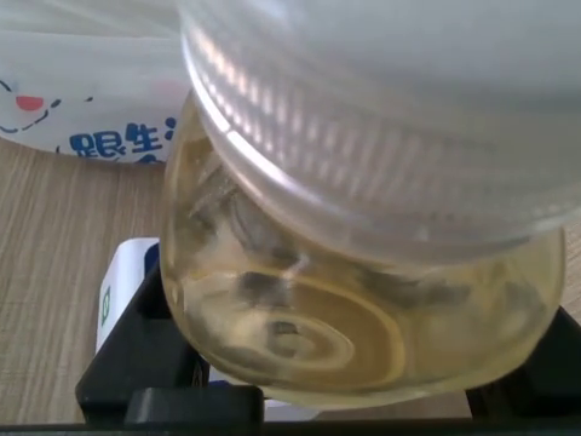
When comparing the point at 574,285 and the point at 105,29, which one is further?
the point at 574,285

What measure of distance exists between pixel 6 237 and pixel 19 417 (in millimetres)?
106

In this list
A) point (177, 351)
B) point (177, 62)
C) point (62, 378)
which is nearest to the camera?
point (177, 351)

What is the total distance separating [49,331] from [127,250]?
6.8 cm

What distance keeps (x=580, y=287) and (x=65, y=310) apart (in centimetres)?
34.5

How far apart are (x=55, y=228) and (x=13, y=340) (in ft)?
0.25

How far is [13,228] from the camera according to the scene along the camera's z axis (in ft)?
0.79

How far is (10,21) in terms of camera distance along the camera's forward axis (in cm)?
19.9

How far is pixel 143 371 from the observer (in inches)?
2.98

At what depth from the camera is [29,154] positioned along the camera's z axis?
0.915ft

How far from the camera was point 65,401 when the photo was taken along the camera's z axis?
197mm

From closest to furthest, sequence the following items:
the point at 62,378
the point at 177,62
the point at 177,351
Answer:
1. the point at 177,351
2. the point at 62,378
3. the point at 177,62

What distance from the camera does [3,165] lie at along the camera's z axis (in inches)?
10.36

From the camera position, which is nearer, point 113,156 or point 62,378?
point 62,378

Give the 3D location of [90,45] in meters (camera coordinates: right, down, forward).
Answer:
(-0.113, -0.098, 0.220)

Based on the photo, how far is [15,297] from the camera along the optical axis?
21.6 centimetres

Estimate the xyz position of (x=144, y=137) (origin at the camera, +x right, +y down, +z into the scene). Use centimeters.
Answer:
(-10.5, -5.8, 28.3)

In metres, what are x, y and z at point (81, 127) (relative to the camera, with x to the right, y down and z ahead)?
(-0.139, -0.060, 0.260)

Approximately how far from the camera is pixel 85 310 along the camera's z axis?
0.753 ft

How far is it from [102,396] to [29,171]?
0.26 m

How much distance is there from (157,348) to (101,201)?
0.763 ft

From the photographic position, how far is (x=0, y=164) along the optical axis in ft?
0.86

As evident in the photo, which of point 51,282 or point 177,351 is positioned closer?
point 177,351
